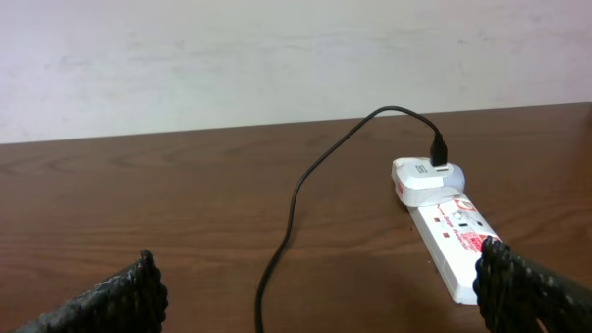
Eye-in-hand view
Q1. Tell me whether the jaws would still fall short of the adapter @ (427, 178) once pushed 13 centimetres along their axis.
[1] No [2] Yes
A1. 2

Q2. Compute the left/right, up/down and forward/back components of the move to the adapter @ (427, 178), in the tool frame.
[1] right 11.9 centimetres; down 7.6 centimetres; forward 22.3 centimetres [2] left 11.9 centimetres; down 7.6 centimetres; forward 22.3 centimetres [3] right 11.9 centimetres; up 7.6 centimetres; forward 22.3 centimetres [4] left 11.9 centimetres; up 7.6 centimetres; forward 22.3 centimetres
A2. 1

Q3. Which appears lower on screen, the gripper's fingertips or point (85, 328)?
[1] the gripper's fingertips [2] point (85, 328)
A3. 2

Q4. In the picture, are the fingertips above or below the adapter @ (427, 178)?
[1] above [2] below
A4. 2

